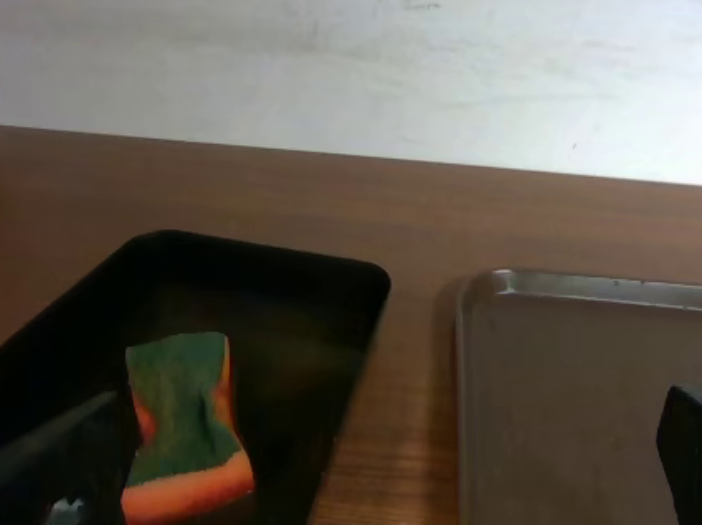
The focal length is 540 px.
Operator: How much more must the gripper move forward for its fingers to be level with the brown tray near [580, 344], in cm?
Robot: 22.2
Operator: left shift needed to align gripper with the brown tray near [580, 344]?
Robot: no
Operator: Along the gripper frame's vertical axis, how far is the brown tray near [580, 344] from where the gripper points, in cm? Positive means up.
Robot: -15.8
